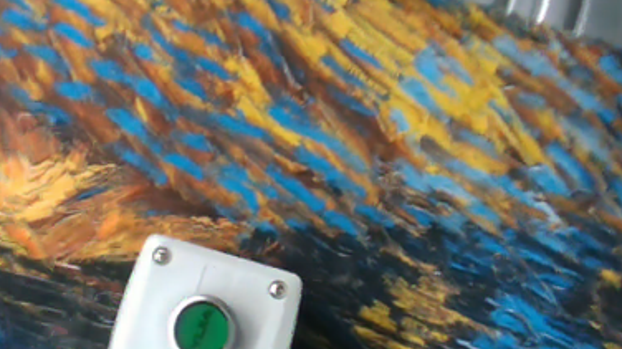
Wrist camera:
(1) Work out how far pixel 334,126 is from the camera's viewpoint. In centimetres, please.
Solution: Somewhere near 41.2cm.
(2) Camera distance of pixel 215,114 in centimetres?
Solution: The depth is 40.9cm.
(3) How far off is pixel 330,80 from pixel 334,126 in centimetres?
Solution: Around 2.6cm, point to point.
